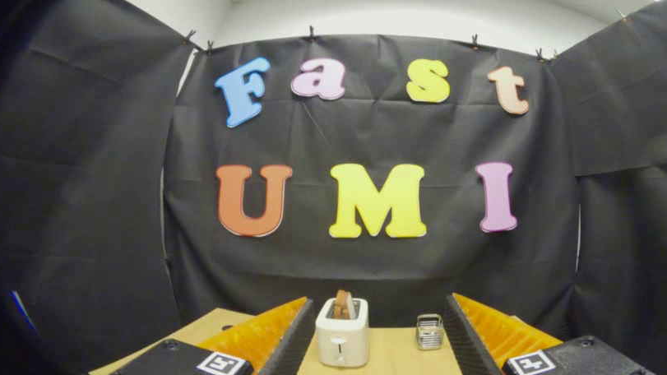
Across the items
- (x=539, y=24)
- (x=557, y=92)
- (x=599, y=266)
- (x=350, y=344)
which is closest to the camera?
(x=350, y=344)

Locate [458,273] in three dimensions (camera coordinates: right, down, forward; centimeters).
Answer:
(44.9, 36.5, 86.6)

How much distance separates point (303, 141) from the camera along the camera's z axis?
1.040 meters

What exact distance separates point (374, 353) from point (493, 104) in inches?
46.35

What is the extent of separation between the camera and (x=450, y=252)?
2.874ft

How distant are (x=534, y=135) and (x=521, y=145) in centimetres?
10.8

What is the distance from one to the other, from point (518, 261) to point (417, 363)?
24.96 inches

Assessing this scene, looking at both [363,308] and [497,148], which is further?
[497,148]

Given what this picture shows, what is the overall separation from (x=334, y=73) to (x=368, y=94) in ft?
0.647

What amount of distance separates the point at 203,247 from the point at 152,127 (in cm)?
63.4

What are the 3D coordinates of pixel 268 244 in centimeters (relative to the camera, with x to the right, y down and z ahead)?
(-24.9, 24.1, 97.3)

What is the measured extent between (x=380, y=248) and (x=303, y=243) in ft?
0.915

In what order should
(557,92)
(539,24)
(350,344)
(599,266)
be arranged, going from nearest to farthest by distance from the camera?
(350,344)
(599,266)
(557,92)
(539,24)

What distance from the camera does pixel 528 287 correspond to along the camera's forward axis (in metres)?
0.814

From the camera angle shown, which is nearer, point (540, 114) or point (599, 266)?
point (599, 266)

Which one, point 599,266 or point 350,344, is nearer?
point 350,344

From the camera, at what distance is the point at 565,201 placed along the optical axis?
2.741ft

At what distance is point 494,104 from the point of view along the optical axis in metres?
0.970

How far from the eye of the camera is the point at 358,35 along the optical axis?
1.112 meters

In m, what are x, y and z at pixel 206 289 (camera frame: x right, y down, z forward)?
(-0.561, 0.482, 0.989)

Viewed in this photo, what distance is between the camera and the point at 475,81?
100.6 centimetres

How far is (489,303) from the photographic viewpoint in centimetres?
83.3

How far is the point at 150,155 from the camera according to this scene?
0.965 metres
